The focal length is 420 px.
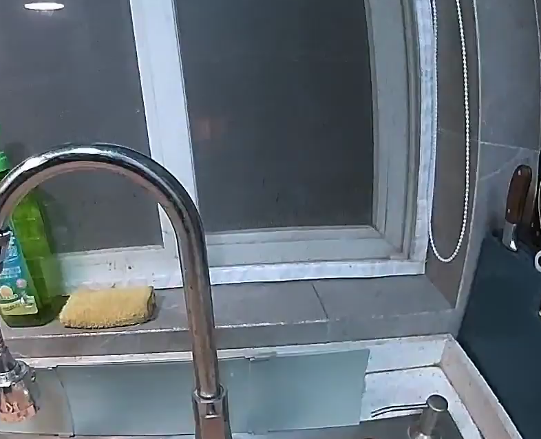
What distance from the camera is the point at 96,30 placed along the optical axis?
1.699ft

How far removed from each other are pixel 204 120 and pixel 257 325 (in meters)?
0.288

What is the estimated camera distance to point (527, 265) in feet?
1.411

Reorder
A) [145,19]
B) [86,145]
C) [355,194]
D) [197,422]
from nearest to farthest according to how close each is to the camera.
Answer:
[86,145]
[197,422]
[145,19]
[355,194]

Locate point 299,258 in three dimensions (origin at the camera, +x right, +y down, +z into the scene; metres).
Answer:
(0.044, 0.059, 0.658)

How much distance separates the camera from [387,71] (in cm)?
62.4

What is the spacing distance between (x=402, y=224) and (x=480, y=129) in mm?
242

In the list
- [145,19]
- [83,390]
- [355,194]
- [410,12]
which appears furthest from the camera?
[355,194]

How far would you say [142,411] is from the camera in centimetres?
43.0

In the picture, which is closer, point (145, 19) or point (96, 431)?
point (96, 431)

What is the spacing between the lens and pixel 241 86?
1.903 feet

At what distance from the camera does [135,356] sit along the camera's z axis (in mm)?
506

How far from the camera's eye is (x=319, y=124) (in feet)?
2.054

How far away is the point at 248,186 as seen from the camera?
2.068 feet

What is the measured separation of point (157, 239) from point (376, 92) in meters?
0.410

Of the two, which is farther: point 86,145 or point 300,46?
point 300,46

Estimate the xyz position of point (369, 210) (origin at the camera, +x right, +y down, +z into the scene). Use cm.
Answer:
(16.3, -1.9, 69.2)

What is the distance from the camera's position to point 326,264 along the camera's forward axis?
2.148ft

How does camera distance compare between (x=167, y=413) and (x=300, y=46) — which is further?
(x=300, y=46)

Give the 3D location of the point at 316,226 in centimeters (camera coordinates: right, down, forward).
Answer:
(7.3, 0.9, 67.9)

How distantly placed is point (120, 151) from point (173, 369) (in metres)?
0.246

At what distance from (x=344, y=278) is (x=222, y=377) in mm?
301

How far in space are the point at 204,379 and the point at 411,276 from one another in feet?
1.409
